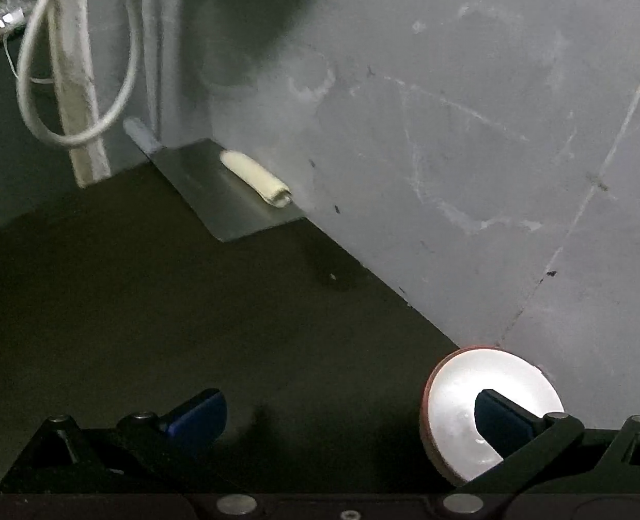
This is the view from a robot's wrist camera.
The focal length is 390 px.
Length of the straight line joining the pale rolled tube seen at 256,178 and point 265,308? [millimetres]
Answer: 135 millimetres
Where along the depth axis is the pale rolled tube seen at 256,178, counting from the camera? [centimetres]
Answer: 33.6 centimetres
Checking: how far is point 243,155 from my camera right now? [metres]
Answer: 0.359 metres
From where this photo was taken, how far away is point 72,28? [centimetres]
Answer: 40.3 centimetres
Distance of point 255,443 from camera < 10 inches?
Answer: yes
